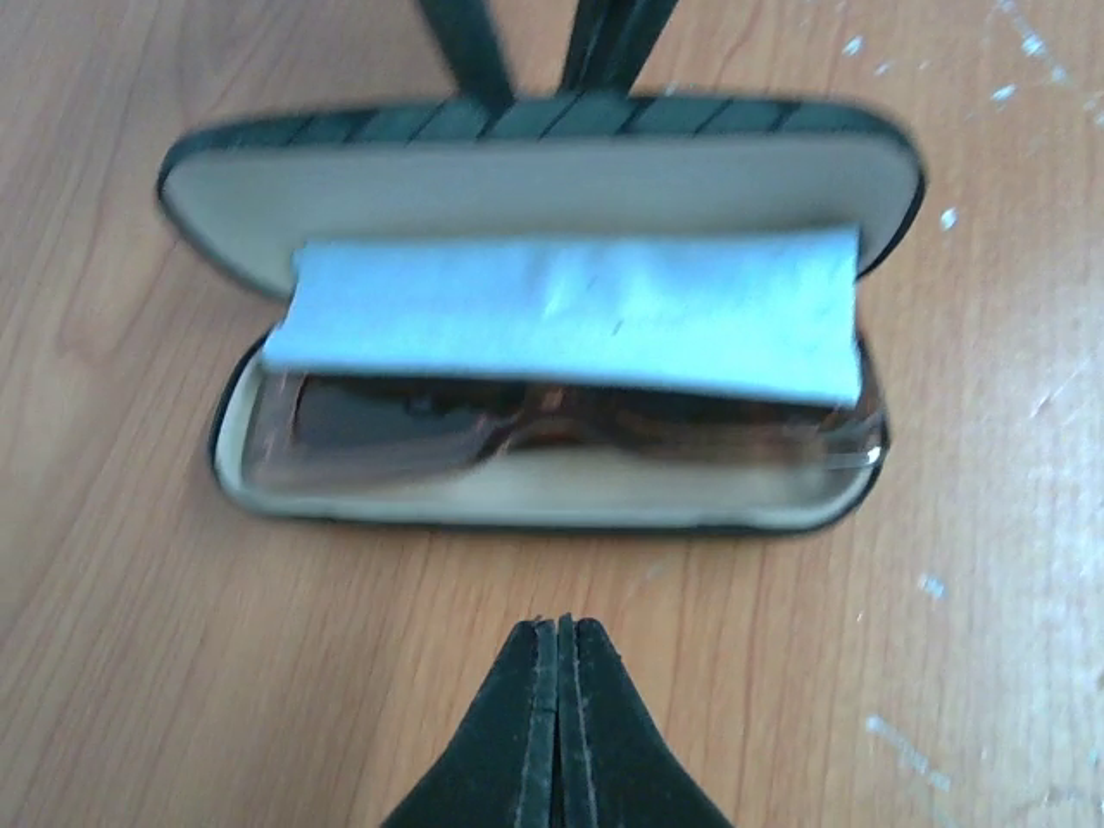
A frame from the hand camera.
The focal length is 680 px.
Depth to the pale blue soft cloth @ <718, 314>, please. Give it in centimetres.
I'd estimate 14.5 cm.
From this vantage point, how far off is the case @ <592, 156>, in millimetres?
130 mm, roughly.
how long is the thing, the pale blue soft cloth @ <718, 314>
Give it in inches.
My estimate is 5.0 in.
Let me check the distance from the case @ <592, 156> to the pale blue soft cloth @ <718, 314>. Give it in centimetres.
I get 4.3 cm.
